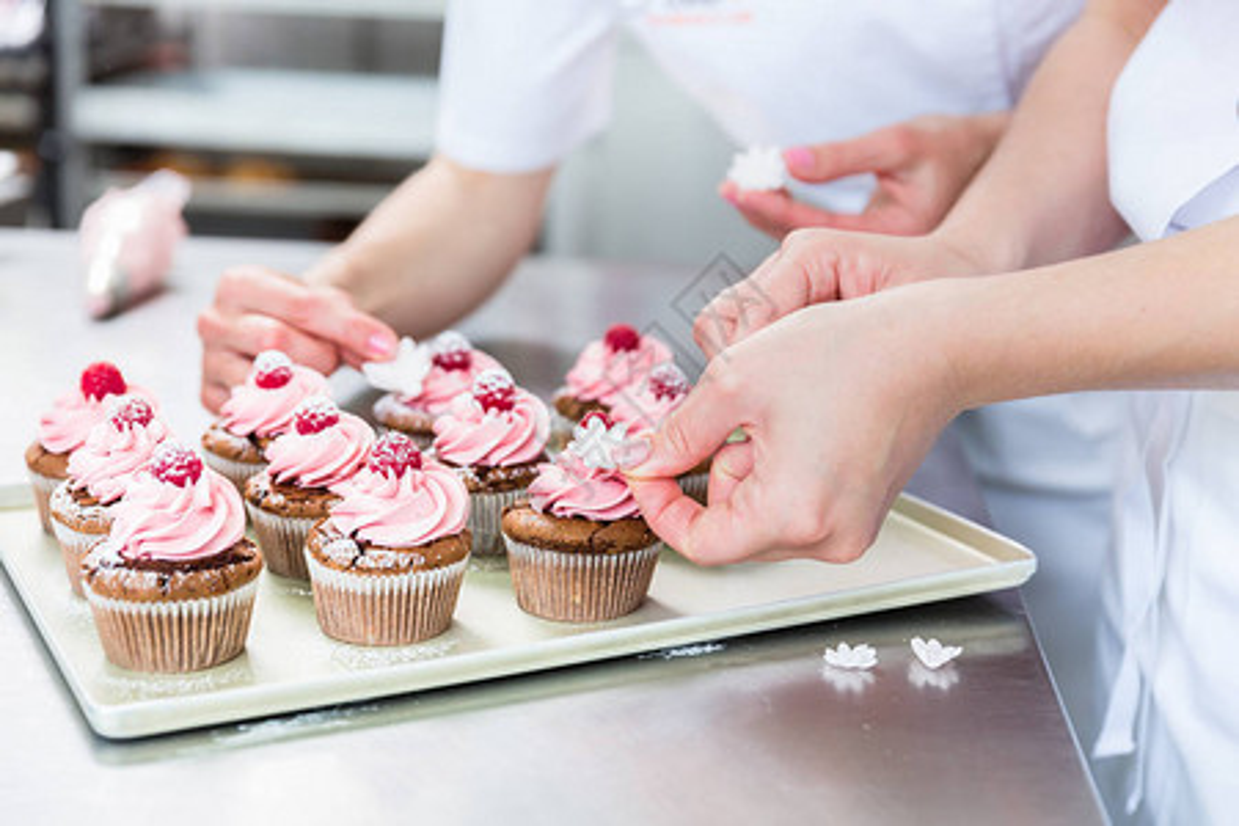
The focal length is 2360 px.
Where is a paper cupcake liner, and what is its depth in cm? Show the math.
Pixel: (174, 631)
Endpoints: (100, 634), (249, 626)
Size in pixels = √((249 − 100)² + (634 − 626)²) = 149 px
Physical size ≈ 5.5 cm
Distance = focal length × physical size ÷ size in pixels = 2360 × 5.5 ÷ 149 = 87.1 cm
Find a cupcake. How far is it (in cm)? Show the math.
Pixel: (174, 571)
Endpoints: (161, 670), (188, 450)
Size in pixels = √((188 − 161)² + (670 − 450)²) = 222 px
Physical size ≈ 8.4 cm
Distance = focal length × physical size ÷ size in pixels = 2360 × 8.4 ÷ 222 = 89.3 cm
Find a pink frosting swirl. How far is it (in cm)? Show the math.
Pixel: (403, 507)
Endpoints: (331, 510), (466, 502)
Size in pixels = √((466 − 331)² + (510 − 502)²) = 135 px
Physical size ≈ 5.5 cm
Distance = focal length × physical size ÷ size in pixels = 2360 × 5.5 ÷ 135 = 96.1 cm
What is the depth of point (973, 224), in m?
1.045
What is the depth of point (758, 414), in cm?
86.1
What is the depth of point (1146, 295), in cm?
84.3
